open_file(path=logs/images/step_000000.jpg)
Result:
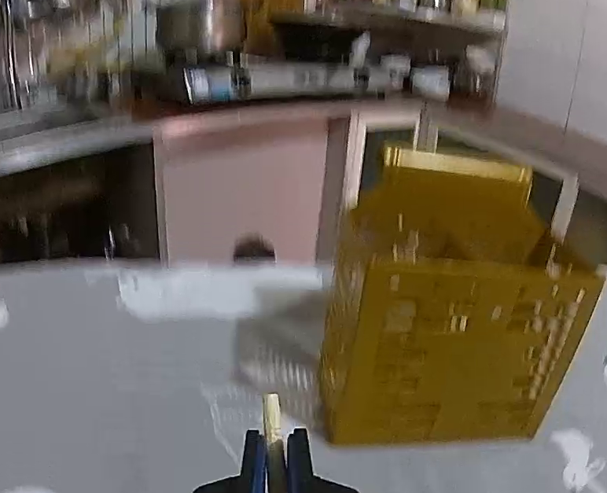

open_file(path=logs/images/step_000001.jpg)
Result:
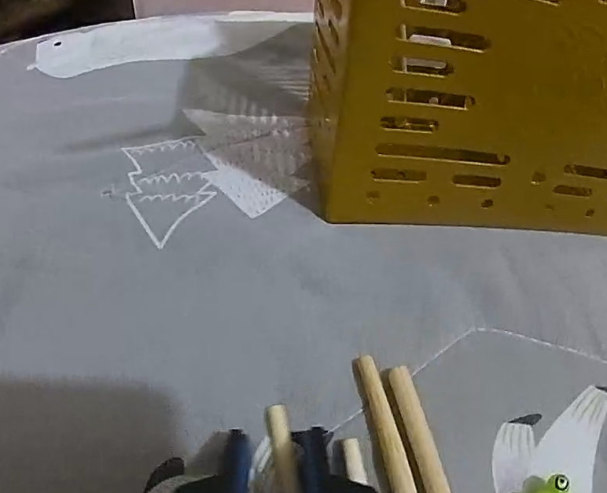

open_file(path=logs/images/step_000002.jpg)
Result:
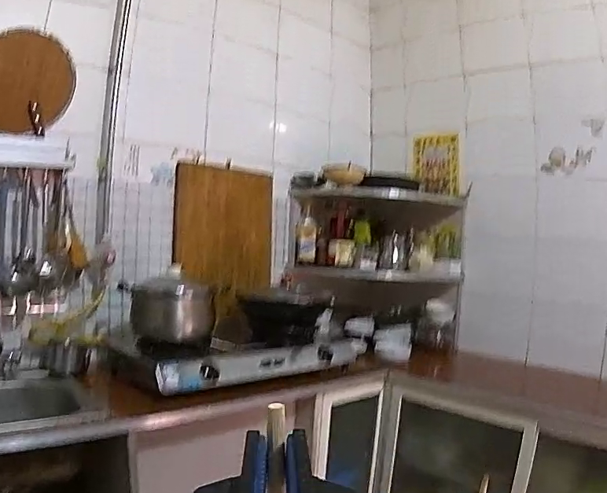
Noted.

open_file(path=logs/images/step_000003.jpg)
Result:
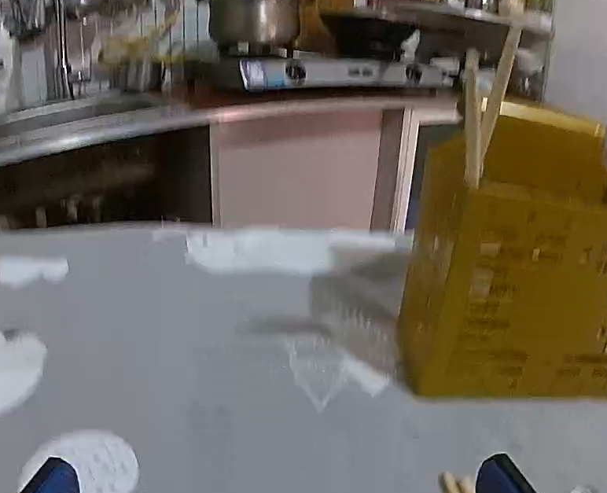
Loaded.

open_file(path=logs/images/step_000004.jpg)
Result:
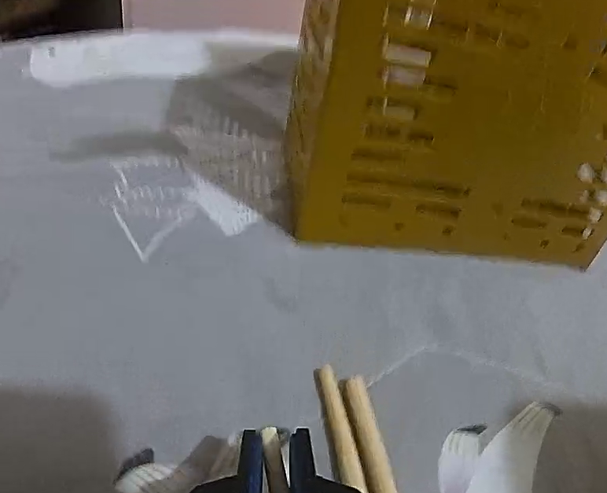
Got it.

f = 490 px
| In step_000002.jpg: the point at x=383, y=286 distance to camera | 217.8 centimetres. |
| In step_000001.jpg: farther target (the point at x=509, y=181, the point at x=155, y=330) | The point at x=509, y=181. |
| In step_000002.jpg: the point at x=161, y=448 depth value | 104.7 centimetres. |
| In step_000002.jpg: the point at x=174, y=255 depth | 167.8 centimetres. |
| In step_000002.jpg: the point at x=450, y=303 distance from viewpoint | 205.1 centimetres. |
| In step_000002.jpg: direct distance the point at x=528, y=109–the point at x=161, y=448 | 183.6 centimetres. |
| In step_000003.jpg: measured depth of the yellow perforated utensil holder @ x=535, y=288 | 23.9 centimetres. |
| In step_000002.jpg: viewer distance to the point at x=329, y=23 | 224.7 centimetres. |
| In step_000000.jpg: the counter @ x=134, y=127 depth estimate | 94.1 centimetres. |
